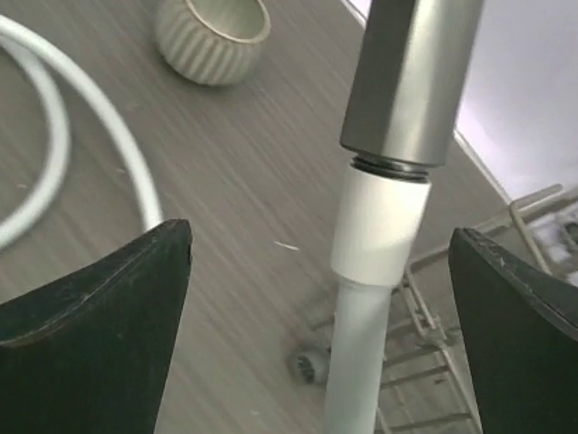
(1) Left or right of the gripper: the hose?
Solution: left
(2) fingertips to the hose, forward component along the gripper's axis only?
Solution: 26.8 centimeters
